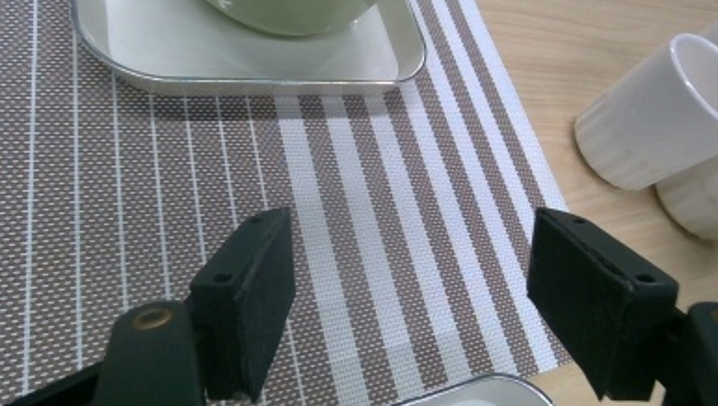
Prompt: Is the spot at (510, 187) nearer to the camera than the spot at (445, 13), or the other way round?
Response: The spot at (510, 187) is nearer the lens.

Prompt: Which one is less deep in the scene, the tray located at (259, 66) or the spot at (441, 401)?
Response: The closer one is the spot at (441, 401).

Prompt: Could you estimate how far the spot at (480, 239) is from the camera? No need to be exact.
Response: Its depth is about 8 in.

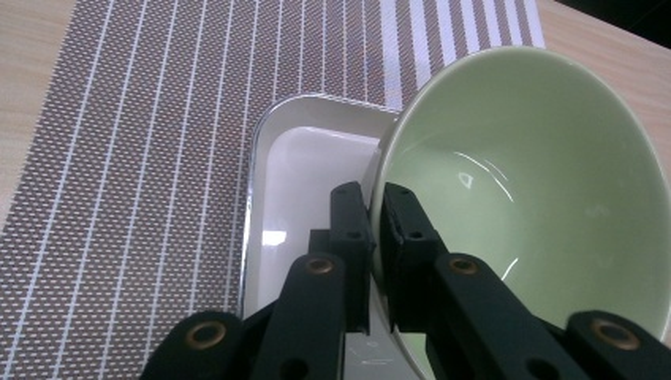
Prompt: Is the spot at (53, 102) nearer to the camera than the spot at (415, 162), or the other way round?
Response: The spot at (53, 102) is nearer the lens.

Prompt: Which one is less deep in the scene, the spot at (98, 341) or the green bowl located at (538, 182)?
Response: The closer one is the spot at (98, 341).

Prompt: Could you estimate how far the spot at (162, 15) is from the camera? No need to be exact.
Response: Its depth is about 6 in.

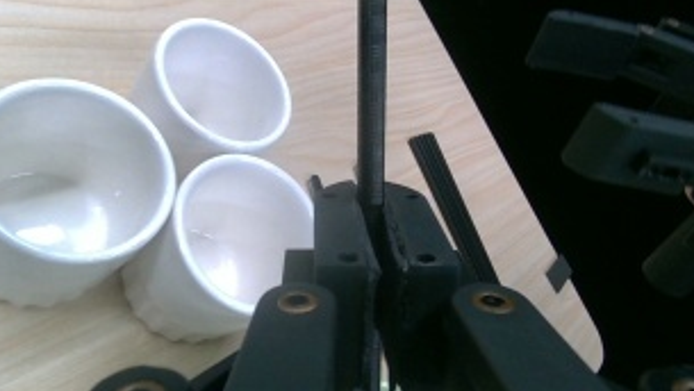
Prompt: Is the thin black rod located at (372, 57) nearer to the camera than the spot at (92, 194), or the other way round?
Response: The thin black rod located at (372, 57) is nearer the lens.

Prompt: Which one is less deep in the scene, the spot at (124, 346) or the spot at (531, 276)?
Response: The closer one is the spot at (124, 346).

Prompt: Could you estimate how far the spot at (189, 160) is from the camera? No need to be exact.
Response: Its depth is about 8 in.

